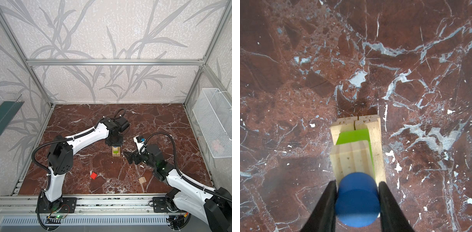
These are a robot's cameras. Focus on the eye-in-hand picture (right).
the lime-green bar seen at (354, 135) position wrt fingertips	0.4 centimeters to the left; 1.9 centimeters up; 3.7 centimeters forward
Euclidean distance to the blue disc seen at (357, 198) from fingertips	1.2 centimeters
